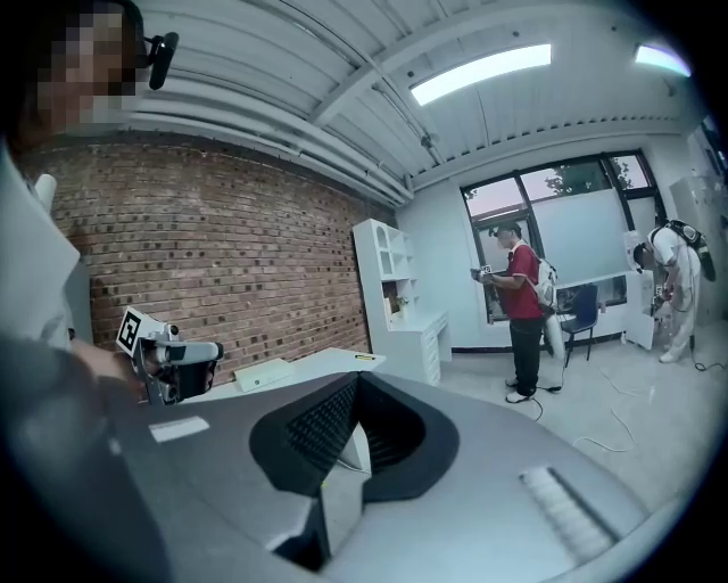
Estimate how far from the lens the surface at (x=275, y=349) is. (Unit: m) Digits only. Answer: 1.12
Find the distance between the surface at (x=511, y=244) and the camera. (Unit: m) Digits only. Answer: 1.14
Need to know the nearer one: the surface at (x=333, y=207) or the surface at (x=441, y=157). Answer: surface at (x=333, y=207)
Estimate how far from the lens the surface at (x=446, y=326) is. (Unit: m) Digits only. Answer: 2.19
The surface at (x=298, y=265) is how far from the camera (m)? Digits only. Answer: 1.36
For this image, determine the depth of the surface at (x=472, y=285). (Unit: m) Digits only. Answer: 2.22
